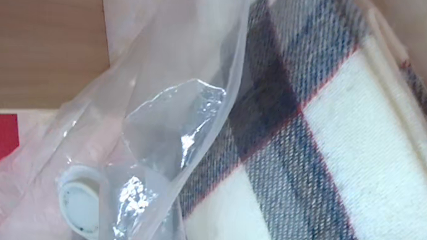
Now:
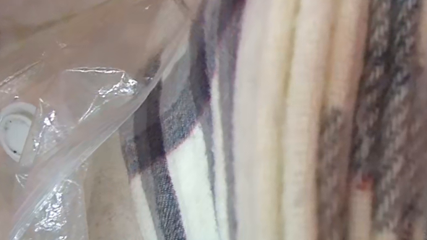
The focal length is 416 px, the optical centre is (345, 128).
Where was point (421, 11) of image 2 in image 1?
moved
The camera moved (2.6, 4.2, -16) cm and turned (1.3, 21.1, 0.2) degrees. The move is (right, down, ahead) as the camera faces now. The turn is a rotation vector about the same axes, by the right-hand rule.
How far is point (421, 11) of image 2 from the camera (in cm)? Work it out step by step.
Same point in image 1: it moved, so can't triangulate
Depth by eye ~ 7.8 cm
